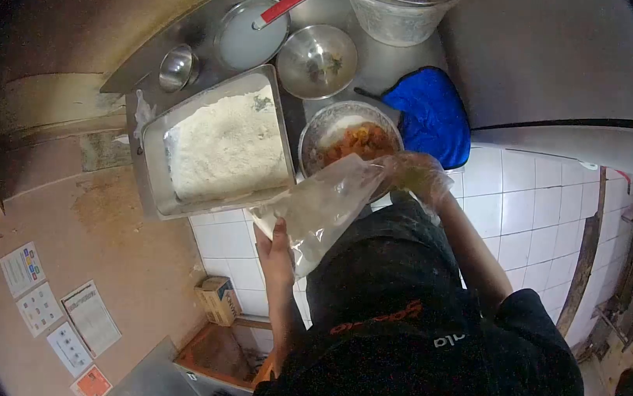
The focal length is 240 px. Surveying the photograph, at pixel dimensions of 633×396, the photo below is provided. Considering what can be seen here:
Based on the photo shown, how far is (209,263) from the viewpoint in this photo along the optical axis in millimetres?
1965

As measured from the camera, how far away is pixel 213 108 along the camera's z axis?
0.627 meters

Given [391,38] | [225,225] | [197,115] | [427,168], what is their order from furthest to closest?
1. [225,225]
2. [197,115]
3. [391,38]
4. [427,168]

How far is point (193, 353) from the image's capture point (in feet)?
5.027

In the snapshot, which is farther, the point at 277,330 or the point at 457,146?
the point at 457,146

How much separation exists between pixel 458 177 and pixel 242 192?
1.264 meters

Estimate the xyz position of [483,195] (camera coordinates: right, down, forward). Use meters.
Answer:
(1.084, -0.026, 1.285)

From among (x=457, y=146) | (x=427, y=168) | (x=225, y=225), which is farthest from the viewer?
(x=225, y=225)

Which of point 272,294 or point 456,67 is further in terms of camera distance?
point 456,67

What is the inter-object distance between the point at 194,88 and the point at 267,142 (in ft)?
1.125

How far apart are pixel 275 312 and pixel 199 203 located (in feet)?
1.719

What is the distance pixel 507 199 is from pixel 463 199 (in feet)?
1.163

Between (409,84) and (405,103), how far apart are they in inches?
2.13

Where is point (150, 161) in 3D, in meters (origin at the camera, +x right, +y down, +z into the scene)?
(-0.581, -0.134, 0.684)

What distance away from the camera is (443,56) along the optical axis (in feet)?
1.544

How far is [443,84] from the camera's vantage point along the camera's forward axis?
19.00 inches

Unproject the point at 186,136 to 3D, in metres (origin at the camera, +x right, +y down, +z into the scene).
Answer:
(-0.433, -0.206, 0.696)

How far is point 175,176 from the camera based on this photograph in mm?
763

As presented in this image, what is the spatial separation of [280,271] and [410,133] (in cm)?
41.7

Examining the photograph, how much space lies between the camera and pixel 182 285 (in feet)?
5.548

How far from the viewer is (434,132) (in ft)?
1.660

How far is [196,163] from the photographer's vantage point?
2.311 feet

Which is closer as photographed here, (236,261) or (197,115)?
(197,115)
